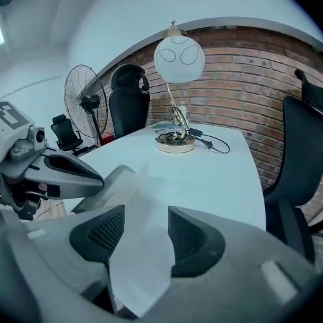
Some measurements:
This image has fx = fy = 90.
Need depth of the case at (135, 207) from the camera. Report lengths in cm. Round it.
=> Looks like 16 cm.
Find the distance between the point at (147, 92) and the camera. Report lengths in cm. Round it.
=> The depth is 57 cm.
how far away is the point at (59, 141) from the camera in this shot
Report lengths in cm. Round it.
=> The point at (59, 141) sits about 144 cm away.
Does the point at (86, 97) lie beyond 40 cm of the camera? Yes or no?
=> Yes.
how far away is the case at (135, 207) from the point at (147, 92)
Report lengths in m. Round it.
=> It's about 0.70 m.
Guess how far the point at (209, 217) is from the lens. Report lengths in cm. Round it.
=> Estimated at 7 cm.
